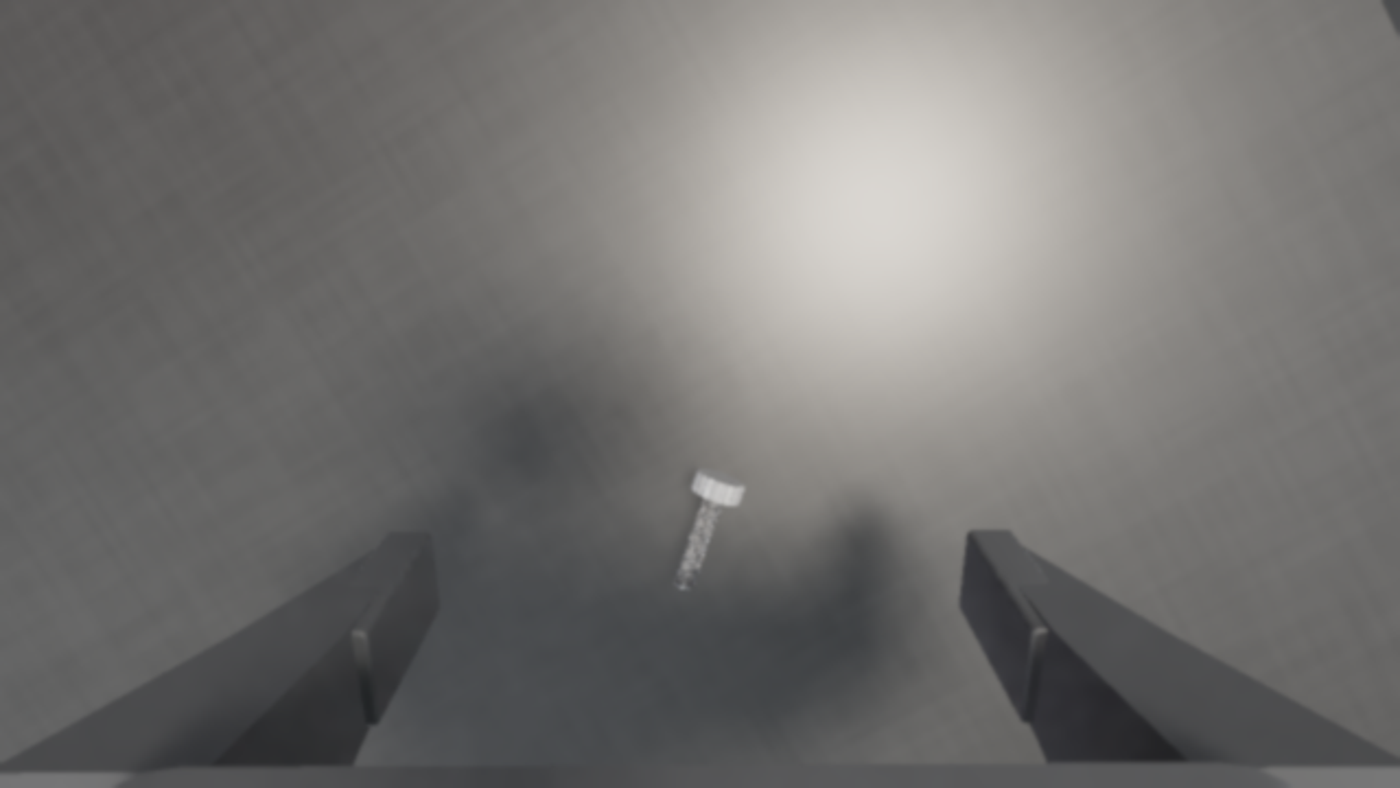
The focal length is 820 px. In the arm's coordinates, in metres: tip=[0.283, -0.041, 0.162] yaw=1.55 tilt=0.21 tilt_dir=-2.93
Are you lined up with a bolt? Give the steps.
Bolt: pixel (707, 517)
Spot straight below the gripper: (710, 494)
Offset right in the image ~ -0.001 m
Offset up in the image ~ -0.008 m
Image right, in the arm's axes = (cos(yaw), sin(yaw)) = (cos(1.55), sin(1.55)) = (0.021, 1.000)
Image up, in the arm's axes = (-sin(yaw), cos(yaw)) = (-1.000, 0.021)
Move = offset right * image right + offset up * image up = -0.001 * (0.021, 1.000) + (-0.008) * (-1.000, 0.021) = (0.008, -0.001) m
Target = tip + move = (0.283, -0.041) + (0.008, -0.001) = (0.291, -0.042) m
Distance to move = sqrt(0.008**2 + (-0.001)**2) = 0.008 m
Lined up (within 0.02 m)? 0.008 < 0.02, so yes
